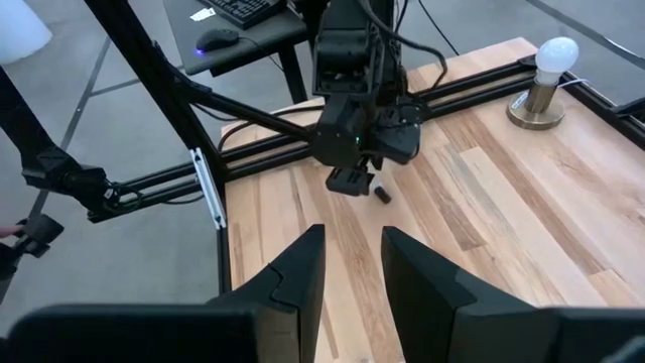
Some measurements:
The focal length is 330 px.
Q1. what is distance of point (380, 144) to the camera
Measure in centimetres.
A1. 46.6 cm.

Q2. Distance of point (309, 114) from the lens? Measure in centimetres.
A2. 76.4 cm.

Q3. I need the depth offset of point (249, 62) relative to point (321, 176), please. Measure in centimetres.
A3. 28.8 cm.

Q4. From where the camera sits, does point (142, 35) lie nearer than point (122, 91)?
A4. Yes.

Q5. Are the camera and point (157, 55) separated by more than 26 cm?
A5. Yes.

